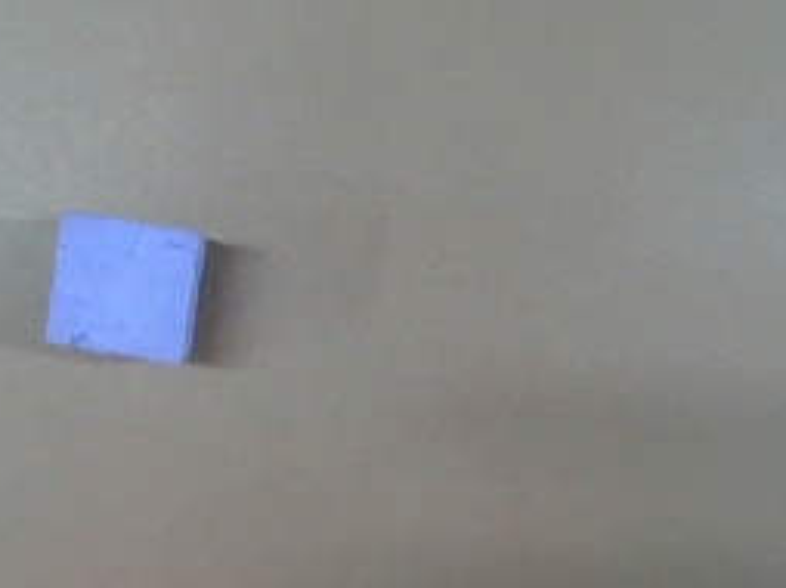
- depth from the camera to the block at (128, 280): 530 millimeters
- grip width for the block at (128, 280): 64 millimeters
